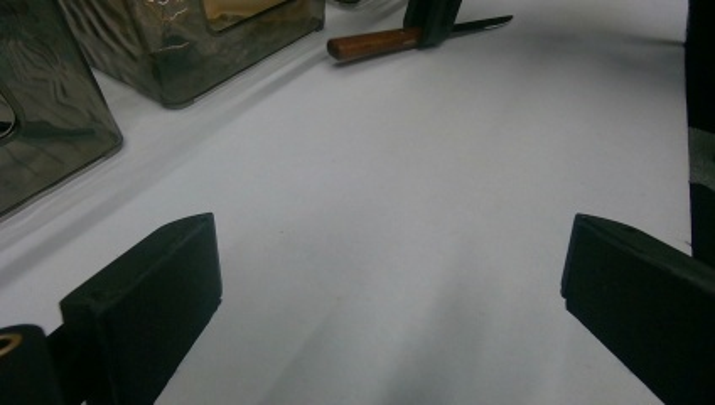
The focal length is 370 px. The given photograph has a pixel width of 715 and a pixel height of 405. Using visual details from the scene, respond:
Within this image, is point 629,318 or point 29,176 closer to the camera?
point 629,318

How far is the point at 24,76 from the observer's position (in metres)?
0.138

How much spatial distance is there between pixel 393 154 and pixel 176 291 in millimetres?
150

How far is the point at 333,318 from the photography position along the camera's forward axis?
14.0 cm

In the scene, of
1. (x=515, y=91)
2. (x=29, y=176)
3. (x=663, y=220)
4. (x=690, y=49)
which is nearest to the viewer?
(x=29, y=176)

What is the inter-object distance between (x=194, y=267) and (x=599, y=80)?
31.9 cm

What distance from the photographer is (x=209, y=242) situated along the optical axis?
0.082 meters

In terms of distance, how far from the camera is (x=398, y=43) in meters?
0.270

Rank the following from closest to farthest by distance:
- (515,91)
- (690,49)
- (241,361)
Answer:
(241,361) → (515,91) → (690,49)

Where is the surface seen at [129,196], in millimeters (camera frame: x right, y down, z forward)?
(-105, -3, 168)

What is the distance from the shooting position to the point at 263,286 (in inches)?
5.75

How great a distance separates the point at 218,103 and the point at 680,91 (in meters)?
0.336

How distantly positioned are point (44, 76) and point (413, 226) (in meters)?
0.165

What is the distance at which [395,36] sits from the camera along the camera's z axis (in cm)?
26.8

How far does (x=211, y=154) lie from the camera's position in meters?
0.190

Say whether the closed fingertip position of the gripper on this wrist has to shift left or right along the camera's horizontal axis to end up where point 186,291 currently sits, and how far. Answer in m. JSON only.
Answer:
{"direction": "left", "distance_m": 0.044}

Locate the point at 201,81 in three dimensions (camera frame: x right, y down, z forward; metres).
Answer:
(-0.091, -0.071, 0.213)

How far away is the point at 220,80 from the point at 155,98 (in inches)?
1.50

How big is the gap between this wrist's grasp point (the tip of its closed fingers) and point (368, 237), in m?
0.053

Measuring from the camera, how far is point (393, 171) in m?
0.195

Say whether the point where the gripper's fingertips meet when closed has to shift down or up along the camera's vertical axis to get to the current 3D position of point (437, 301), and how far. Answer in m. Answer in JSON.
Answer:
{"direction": "down", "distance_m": 0.033}

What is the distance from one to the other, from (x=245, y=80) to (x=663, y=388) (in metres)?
0.240

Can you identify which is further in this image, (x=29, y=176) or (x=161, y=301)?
(x=29, y=176)

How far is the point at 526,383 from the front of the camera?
131mm

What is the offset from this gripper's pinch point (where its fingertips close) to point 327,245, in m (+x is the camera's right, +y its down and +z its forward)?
(-0.023, 0.011, 0.047)

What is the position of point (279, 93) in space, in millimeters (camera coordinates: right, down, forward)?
(-49, -68, 230)

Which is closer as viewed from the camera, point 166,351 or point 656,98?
point 166,351
